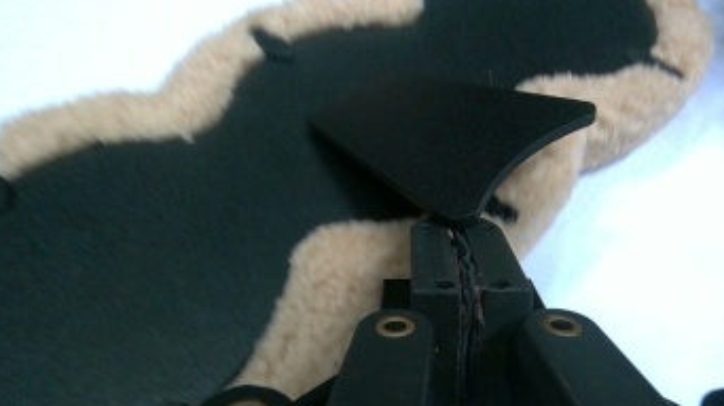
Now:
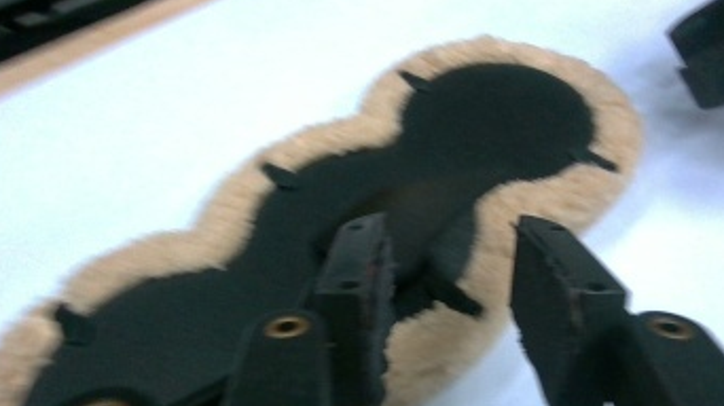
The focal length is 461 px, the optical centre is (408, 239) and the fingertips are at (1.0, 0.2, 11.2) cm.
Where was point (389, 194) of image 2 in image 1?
[405, 78]
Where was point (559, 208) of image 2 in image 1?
[613, 110]
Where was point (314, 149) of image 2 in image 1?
[318, 18]
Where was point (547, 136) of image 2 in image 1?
[599, 32]
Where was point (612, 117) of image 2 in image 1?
[679, 18]
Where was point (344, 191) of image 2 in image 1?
[348, 69]
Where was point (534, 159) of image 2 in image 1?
[583, 55]
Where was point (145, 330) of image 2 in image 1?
[85, 203]
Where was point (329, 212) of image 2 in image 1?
[329, 90]
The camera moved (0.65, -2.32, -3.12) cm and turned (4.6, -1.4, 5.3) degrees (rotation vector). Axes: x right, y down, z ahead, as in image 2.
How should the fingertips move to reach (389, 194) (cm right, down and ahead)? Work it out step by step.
Same point in image 1: (405, 78)
Lens distortion: small
With the camera's turn undone = (405, 78) rotated by (-4.6, 1.4, -5.3) degrees = (403, 119)
Disparity in y = 119 - 194 = -75 px
Pixels from centre = 119 - 239 = -120 px
Depth = (focal length * move down - pixels from centre * move ahead) / disparity = (461 * (-2.32) - (-120) * (-3.12)) / (-75) = (-1069.52 - 374.4) / (-75) = -1443.92 / (-75) = 19.3 cm
Right of the camera = (x - centre x) * depth / focal length = (389 - 408) * 19.3 / 461 = -0.8 cm
Down from the camera = (y - centre y) * depth / focal length = (194 - 239) * 19.3 / 461 = -1.9 cm
Offset = (right, down, depth) - fingertips = (-0.8, -1.9, 19.3) - (1.0, 0.2, 11.2) = (-1.8, -2.1, 8.1) cm
Would closing now pinch that exact spot? no
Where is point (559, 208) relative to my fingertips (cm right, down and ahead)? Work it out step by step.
Same point in image 1: (613, 110)
Lens distortion: small
With the camera's turn undone = (613, 110) rotated by (-4.6, 1.4, -5.3) degrees = (611, 129)
Disparity in y = 129 - 208 = -79 px
Pixels from centre = 129 - 239 = -110 px
Depth = (focal length * move down - pixels from centre * move ahead) / disparity = (461 * (-2.32) - (-110) * (-3.12)) / (-79) = (-1069.52 - 343.2) / (-79) = -1412.72 / (-79) = 17.9 cm
Right of the camera = (x - centre x) * depth / focal length = (559 - 408) * 17.9 / 461 = 5.9 cm
Down from the camera = (y - centre y) * depth / focal length = (208 - 239) * 17.9 / 461 = -1.2 cm
Offset = (right, down, depth) - fingertips = (5.9, -1.2, 17.9) - (1.0, 0.2, 11.2) = (4.9, -1.4, 6.7) cm
Would closing now pinch that exact spot? no
